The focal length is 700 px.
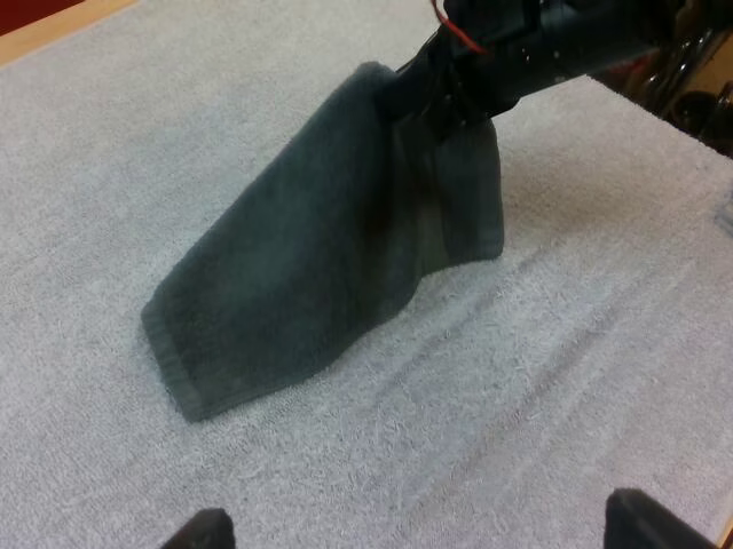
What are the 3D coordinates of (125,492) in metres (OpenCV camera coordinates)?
(-0.151, 0.122, 0.415)

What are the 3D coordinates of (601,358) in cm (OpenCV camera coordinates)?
(15.0, 4.9, 47.6)

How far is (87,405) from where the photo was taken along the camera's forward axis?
0.44 metres

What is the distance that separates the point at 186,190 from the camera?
53.4 centimetres

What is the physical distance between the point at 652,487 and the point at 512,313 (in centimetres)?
14.1

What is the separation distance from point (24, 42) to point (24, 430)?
35.5 centimetres

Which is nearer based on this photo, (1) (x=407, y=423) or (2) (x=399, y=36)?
(1) (x=407, y=423)

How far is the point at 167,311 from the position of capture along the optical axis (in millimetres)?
432

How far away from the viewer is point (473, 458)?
436 mm

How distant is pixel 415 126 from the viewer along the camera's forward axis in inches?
16.57

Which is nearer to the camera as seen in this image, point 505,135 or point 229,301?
point 229,301

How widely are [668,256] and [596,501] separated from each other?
0.20m

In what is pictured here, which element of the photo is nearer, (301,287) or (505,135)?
(301,287)

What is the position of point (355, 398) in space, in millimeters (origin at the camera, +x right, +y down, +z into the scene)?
(-16, 73, 453)

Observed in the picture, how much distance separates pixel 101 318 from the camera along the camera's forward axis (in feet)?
1.55

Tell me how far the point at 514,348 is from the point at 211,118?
0.31 metres

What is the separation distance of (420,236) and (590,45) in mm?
195

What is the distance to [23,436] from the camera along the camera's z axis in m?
0.43

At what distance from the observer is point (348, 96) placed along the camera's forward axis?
0.42 metres

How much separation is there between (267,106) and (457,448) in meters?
0.32

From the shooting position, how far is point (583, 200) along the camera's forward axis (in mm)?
543
